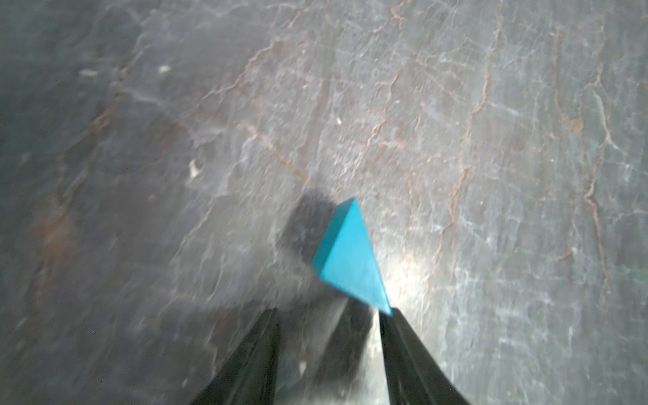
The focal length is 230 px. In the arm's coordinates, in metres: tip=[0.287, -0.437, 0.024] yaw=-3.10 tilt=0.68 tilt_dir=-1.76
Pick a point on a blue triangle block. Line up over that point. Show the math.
Blue triangle block: at (350, 259)
Where the gripper would land: (324, 319)
Offset right in the image ≈ 0.006 m
Offset up in the image ≈ 0.027 m
Image right, in the arm's axes = (cos(yaw), sin(yaw)) = (cos(-3.10), sin(-3.10)) = (-0.999, -0.042)
Image up, in the arm's axes = (-sin(yaw), cos(yaw)) = (0.042, -0.999)
Move = offset right × image right + offset up × image up = 0.006 × (-0.999, -0.042) + 0.027 × (0.042, -0.999) = (-0.005, -0.027) m
Goal = tip + move = (0.287, -0.437) + (-0.005, -0.027) = (0.282, -0.464) m
Distance to move = √((-0.005)² + (-0.027)²) = 0.027 m
Lined up to begin with (within 0.02 m)? 0.027 ≥ 0.02, so no
